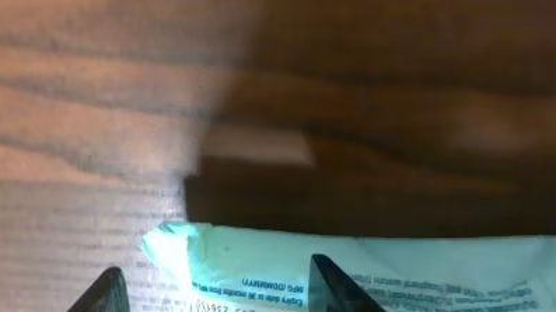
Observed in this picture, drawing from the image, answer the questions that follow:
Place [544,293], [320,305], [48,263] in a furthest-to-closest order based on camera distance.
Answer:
[48,263], [544,293], [320,305]

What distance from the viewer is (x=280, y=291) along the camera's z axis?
0.341ft

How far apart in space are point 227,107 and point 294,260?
0.042m

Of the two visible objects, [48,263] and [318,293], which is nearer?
[318,293]

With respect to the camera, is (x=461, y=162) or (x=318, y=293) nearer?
(x=318, y=293)

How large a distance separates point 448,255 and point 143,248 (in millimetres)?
80

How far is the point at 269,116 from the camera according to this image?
11.9 cm

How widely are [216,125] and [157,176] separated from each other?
0.023m

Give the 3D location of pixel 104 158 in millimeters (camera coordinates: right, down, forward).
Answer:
(-50, 1, 125)

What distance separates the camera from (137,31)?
116mm

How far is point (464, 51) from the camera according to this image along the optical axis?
11.3 cm

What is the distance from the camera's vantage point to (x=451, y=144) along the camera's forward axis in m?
0.118

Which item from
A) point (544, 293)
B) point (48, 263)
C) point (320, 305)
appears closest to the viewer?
point (320, 305)

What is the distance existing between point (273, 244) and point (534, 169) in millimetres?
64

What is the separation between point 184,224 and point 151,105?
3.4 centimetres

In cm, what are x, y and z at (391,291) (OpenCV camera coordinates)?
(2.5, 3.1, 11.0)

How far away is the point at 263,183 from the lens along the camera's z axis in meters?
0.123

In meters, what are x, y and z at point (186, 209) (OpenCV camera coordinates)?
(-0.026, 0.015, 0.127)

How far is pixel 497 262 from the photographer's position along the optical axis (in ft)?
0.378

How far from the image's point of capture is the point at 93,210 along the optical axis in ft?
0.423

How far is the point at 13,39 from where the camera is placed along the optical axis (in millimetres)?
118

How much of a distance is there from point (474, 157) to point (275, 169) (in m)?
0.048

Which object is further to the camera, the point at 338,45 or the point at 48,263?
the point at 48,263
